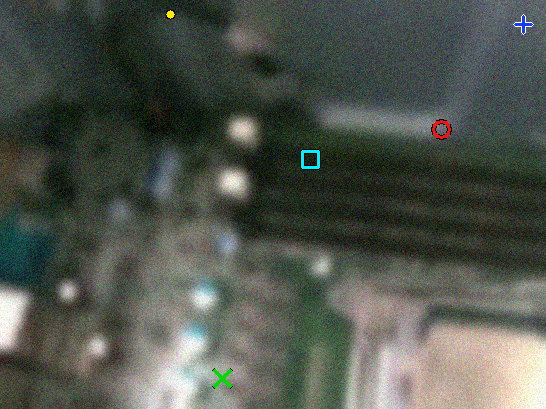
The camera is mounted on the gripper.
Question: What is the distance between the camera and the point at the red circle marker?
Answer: 22.3 cm

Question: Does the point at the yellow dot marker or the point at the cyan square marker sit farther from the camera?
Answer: the point at the cyan square marker

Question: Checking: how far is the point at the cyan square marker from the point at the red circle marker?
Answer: 4.8 cm

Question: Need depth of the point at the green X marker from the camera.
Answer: 19.9 cm

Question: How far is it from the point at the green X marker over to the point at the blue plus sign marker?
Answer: 13.8 cm

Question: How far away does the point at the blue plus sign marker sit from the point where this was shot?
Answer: 16.9 cm

